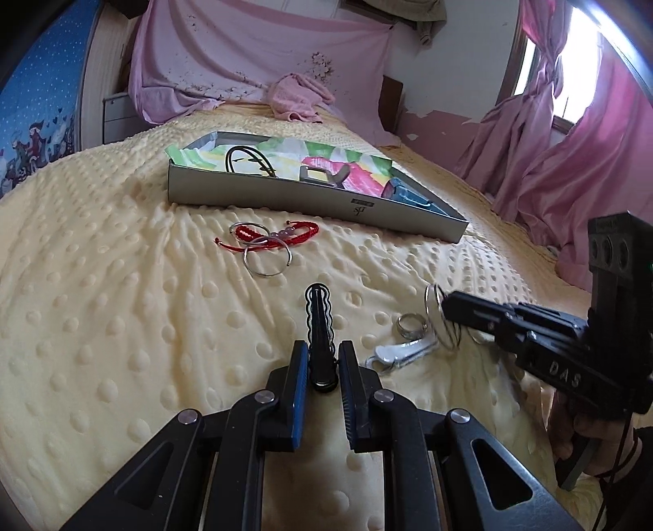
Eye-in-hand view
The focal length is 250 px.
- Which sits further from the lens, the spot at pixel (x=405, y=85) or the spot at pixel (x=331, y=259)?
- the spot at pixel (x=405, y=85)
- What's the spatial distance between the spot at pixel (x=261, y=252) and the spot at pixel (x=331, y=259)? Answer in inches. Round it.
- 2 inches
- Looking at this photo, would you say the spot at pixel (x=407, y=124) is nearer to the camera than the spot at pixel (x=261, y=420)? (yes/no)
- no
